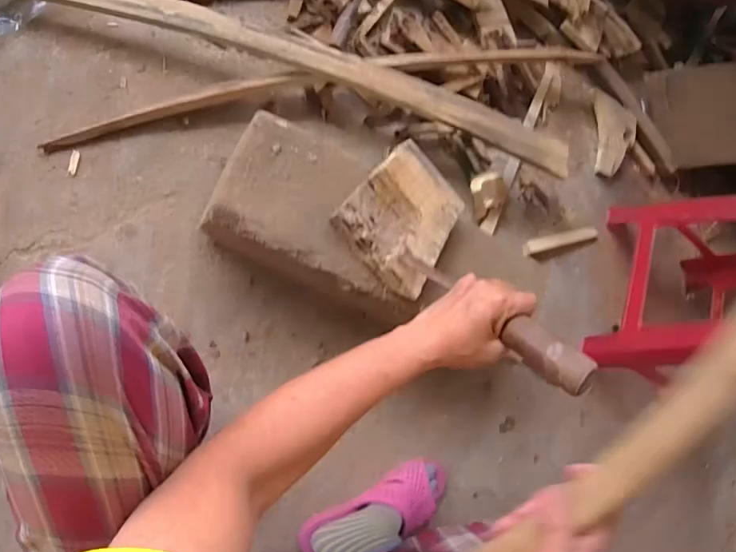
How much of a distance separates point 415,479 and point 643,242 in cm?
62.6

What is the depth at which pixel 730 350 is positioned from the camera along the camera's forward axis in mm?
245

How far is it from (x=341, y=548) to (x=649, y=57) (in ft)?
4.67

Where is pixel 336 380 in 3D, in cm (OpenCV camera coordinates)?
(-2.4, 7.9, 36.7)

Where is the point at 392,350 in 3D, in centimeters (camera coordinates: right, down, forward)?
(2.1, 6.2, 40.9)

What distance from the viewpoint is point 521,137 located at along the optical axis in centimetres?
77.5

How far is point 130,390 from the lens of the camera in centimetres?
23.4

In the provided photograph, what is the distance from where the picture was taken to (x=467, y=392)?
784mm

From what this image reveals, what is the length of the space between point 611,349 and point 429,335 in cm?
58.1

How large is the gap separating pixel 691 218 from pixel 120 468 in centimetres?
97.0

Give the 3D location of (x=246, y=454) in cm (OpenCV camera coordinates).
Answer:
(-7.9, 11.8, 30.1)

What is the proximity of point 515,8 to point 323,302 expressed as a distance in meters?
0.79

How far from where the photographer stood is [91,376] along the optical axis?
21.1cm

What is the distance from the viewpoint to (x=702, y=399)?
9.78 inches

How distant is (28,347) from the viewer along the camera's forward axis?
0.19 m

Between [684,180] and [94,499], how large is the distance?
151.6 cm

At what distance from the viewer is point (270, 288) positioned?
2.199 feet

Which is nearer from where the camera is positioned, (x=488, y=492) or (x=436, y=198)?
(x=436, y=198)

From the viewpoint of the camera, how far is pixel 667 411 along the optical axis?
10.22 inches
